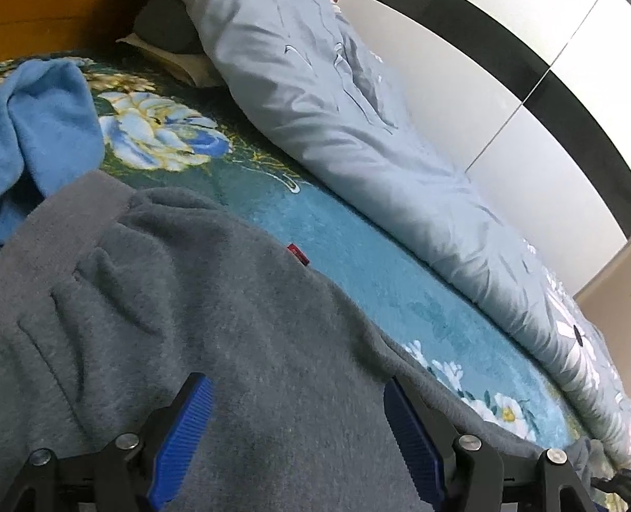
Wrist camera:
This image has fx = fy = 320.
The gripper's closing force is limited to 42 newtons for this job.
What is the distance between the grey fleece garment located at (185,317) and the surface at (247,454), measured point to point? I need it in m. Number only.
0.074
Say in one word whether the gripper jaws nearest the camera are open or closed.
Open
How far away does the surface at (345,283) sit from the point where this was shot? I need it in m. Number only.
0.290
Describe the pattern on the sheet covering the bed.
The sheet has a pattern of large flowers on a teal-blue background.
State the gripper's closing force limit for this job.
The closing force limit is 42 newtons.
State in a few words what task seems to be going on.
Handling clothes on a bed
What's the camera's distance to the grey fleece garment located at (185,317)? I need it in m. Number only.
0.149
